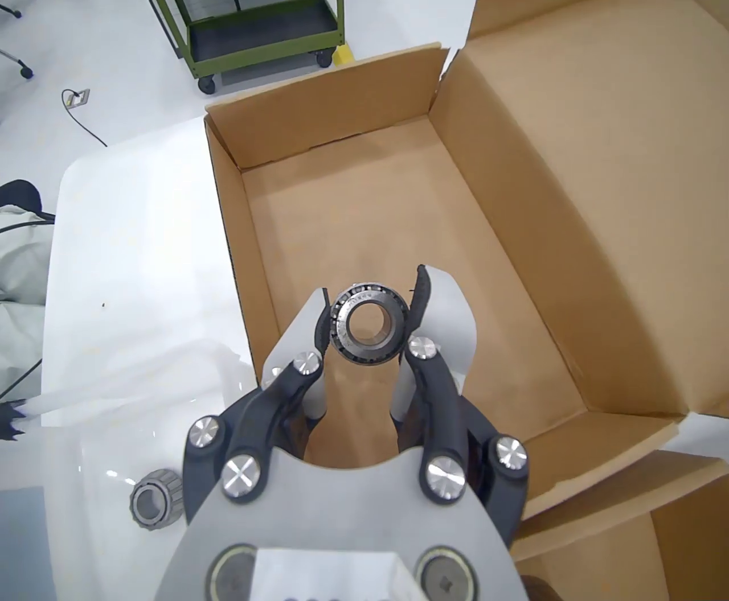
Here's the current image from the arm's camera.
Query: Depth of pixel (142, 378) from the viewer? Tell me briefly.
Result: It's about 21.6 cm away.
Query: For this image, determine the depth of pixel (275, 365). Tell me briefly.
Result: Estimated at 8.7 cm.
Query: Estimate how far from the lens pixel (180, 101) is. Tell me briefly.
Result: Roughly 114.0 cm.
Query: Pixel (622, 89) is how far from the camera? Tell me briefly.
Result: About 16.7 cm.
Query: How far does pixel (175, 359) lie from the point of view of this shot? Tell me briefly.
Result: It's roughly 21.9 cm from the lens.
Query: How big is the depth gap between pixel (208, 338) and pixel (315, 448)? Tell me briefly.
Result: Pixel (208, 338) sits 3.6 cm further back.
